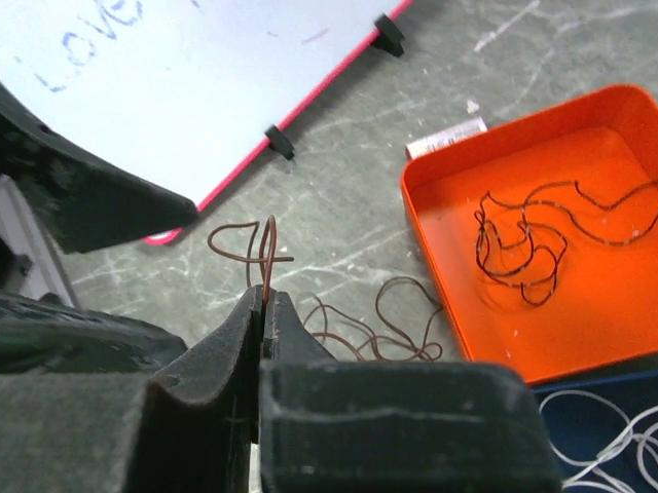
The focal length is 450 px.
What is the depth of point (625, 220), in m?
0.342
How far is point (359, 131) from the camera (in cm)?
44.6
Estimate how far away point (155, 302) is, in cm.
45.4
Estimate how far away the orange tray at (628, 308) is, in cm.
33.0
